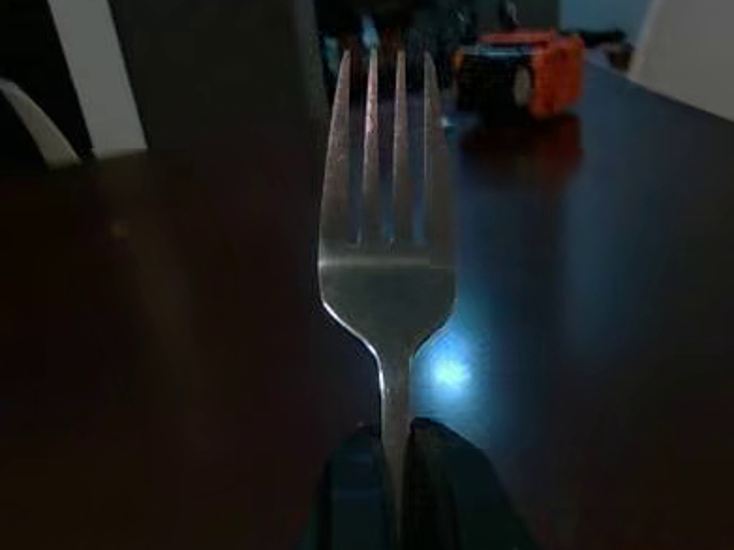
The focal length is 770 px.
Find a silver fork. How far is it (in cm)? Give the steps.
Location: (387, 288)
Endpoints: (320, 285), (453, 285)
Size in pixels = 453 - 320 = 133 px
Real size: about 2.2 cm
Distance = focal length * real size / size in pixels = 770 * 2.2 / 133 = 12.7 cm
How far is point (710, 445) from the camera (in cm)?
26.8
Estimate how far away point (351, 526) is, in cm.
8.4
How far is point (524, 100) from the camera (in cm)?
63.9
